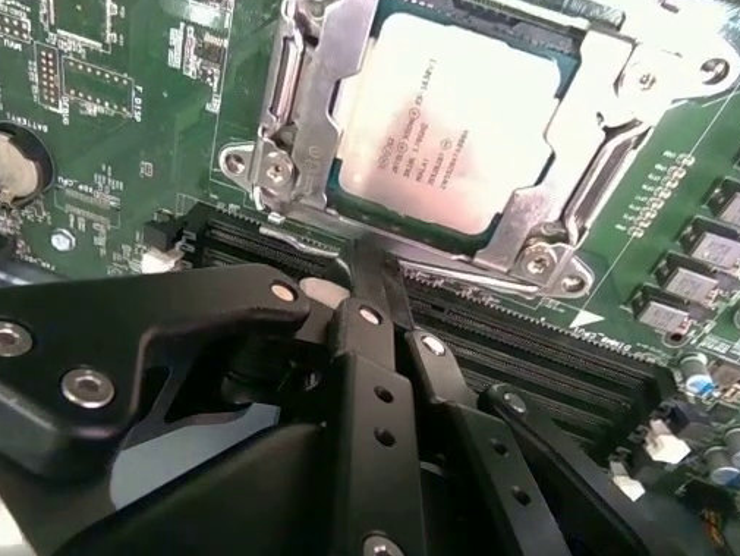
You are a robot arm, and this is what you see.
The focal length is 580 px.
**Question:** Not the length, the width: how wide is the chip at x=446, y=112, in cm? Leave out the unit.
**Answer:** 4.9

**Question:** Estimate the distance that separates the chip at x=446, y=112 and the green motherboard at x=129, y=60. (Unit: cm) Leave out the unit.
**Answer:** 8.1

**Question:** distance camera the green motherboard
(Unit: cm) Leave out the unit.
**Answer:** 14.7

